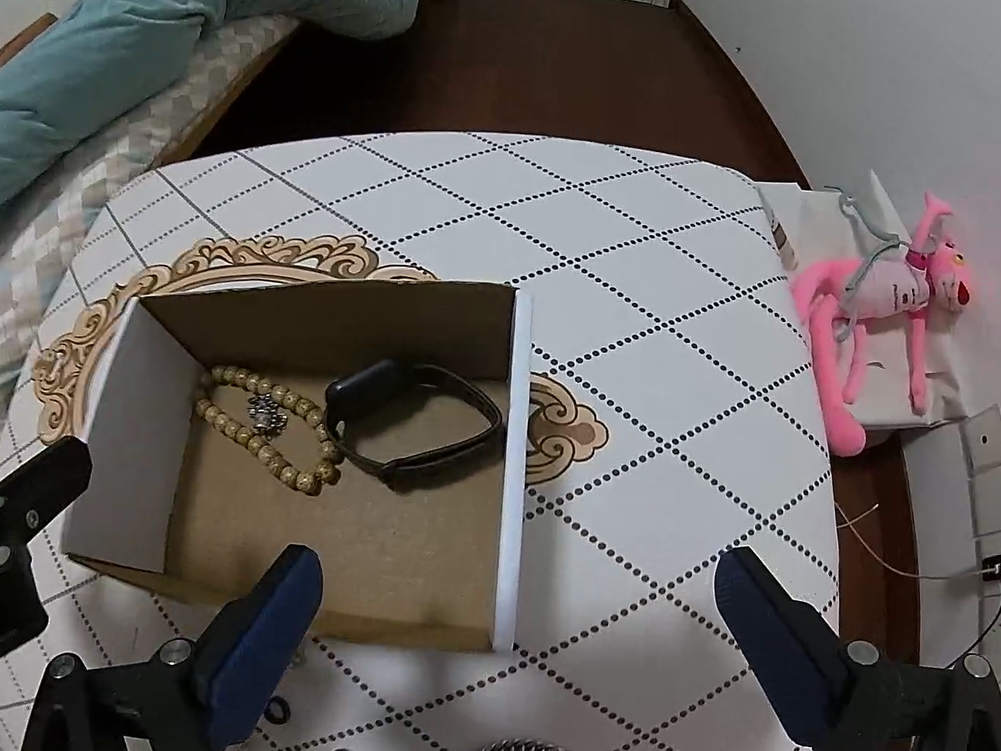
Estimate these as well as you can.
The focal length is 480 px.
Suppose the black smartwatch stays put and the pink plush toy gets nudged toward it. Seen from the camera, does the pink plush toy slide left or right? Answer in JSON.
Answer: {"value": "left"}
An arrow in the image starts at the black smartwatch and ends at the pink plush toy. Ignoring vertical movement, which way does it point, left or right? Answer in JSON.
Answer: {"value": "right"}
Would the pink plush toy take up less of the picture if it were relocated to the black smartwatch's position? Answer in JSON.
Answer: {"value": "no"}
